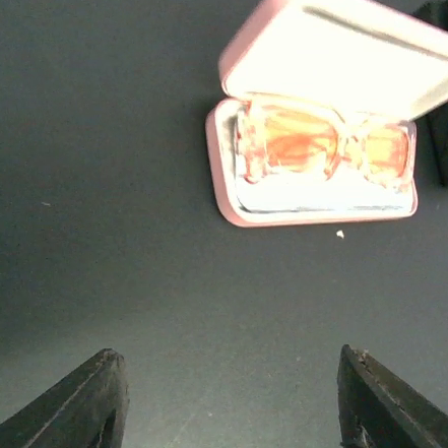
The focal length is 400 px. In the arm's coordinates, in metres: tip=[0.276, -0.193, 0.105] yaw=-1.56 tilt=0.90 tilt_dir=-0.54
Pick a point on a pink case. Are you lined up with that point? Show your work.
Pink case: pixel (390, 37)
Going straight down, the gripper lands at: (117, 360)
Offset right in the picture: about 0.096 m
Offset up in the picture: about 0.153 m
Picture right, in the arm's axes = (cos(yaw), sin(yaw)) = (cos(-1.56), sin(-1.56)) = (0.011, -1.000)
Picture up, in the arm's axes = (-sin(yaw), cos(yaw)) = (1.000, 0.011)
Move = offset right * picture right + offset up * picture up = 0.096 * (0.011, -1.000) + 0.153 * (1.000, 0.011) = (0.154, -0.094) m
Goal = tip + move = (0.276, -0.193) + (0.154, -0.094) = (0.430, -0.287) m
Distance to move = sqrt(0.154^2 + (-0.094)^2) = 0.180 m
Lined up (within 0.02 m)? 0.180 >= 0.02, so no
